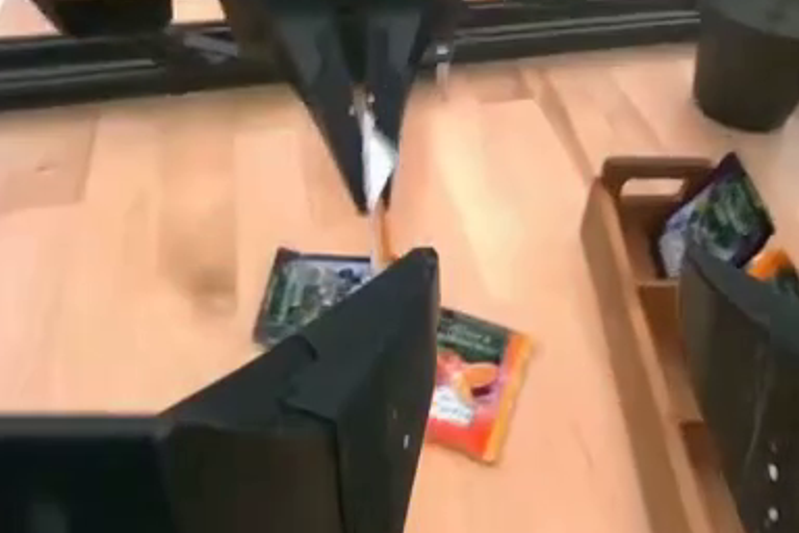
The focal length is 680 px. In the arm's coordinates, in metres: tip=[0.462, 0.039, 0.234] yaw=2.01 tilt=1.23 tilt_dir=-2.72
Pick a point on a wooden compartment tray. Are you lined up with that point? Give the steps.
Wooden compartment tray: at (619, 252)
Going straight down, the gripper lands: below the picture
Error right in the picture ~ 0.065 m
Error up in the picture ~ 0.188 m
Picture right, in the arm's axes = (cos(yaw), sin(yaw)) = (cos(2.01), sin(2.01)) = (-0.425, 0.905)
Picture up, in the arm's axes = (-sin(yaw), cos(yaw)) = (-0.905, -0.425)
Move = error right * picture right + error up * picture up = 0.065 * (-0.425, 0.905) + 0.188 * (-0.905, -0.425) = (-0.198, -0.021) m
Target = tip + move = (0.462, 0.039) + (-0.198, -0.021) = (0.264, 0.018) m
Length of the move = sqrt((-0.198)**2 + (-0.021)**2) = 0.199 m
Lined up (within 0.02 m)? 0.199 >= 0.02, so no
